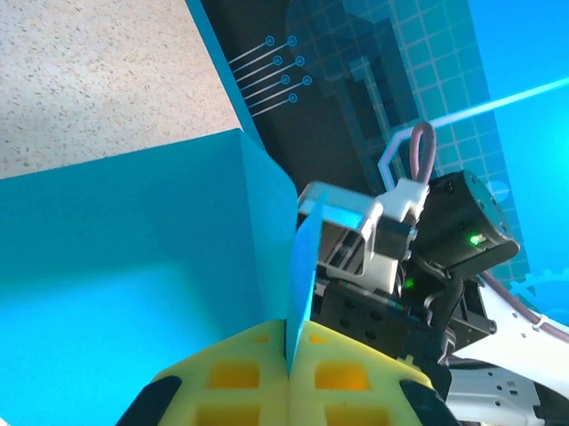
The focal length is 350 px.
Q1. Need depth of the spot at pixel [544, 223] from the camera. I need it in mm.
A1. approx. 604 mm

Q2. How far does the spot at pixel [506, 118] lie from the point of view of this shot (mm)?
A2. approx. 566 mm

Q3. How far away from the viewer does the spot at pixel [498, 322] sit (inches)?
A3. approx. 12 in

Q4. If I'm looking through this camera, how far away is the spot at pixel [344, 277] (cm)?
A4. approx. 21 cm

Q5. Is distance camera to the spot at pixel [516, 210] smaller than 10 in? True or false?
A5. false

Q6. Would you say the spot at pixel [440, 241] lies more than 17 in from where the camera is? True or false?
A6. false

